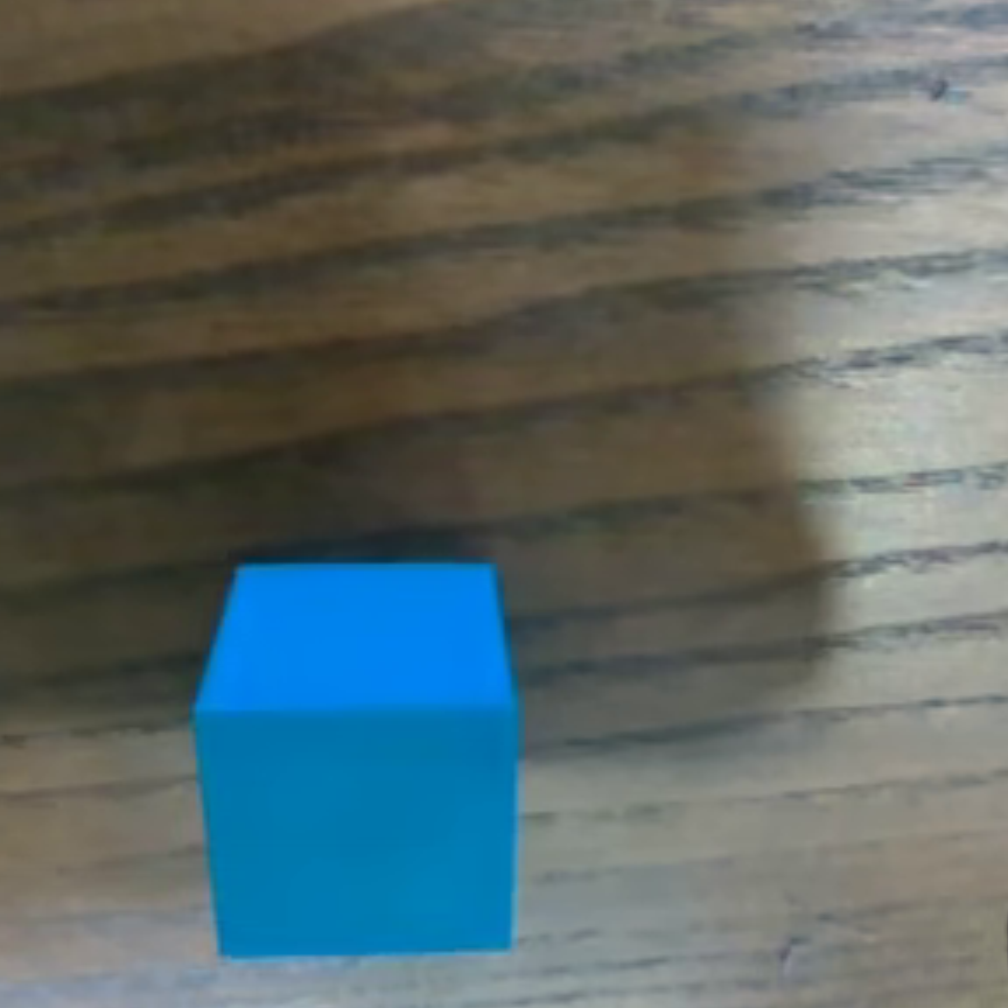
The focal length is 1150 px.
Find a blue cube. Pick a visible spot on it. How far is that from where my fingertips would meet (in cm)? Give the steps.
Where the fingertips would meet: pixel (453, 878), depth ≈ 9.9 cm
Blue cube: pixel (358, 694), depth ≈ 9.1 cm
Ahead = object depth - fingertip depth = 9.1 - 9.9 = -0.8 cm
Right of the fingertips ≈ -0.8 cm
Down from the fingertips ≈ -1.7 cm
Total distance = sqrt(ahead^2 + right^2 + down^2) = sqrt((-0.8)^2 + (-0.8)^2 + (-1.7)^2) = 2.0 cm
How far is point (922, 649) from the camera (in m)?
0.119
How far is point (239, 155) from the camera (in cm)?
9.7
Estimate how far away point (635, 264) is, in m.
0.103
